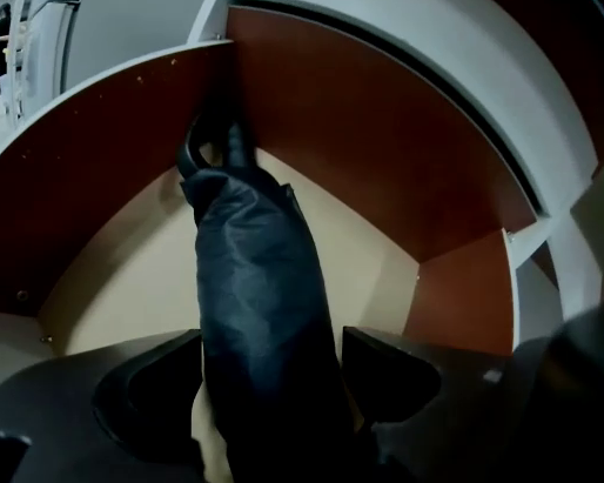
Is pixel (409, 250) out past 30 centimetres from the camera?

no

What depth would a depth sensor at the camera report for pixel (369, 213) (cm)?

17.9 centimetres

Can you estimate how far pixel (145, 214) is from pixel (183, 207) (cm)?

3.6 centimetres

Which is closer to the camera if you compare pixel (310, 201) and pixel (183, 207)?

pixel (183, 207)

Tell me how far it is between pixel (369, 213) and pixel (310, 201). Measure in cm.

6.2 centimetres

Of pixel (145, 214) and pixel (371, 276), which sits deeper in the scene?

pixel (371, 276)

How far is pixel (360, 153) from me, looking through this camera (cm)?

13.7 centimetres

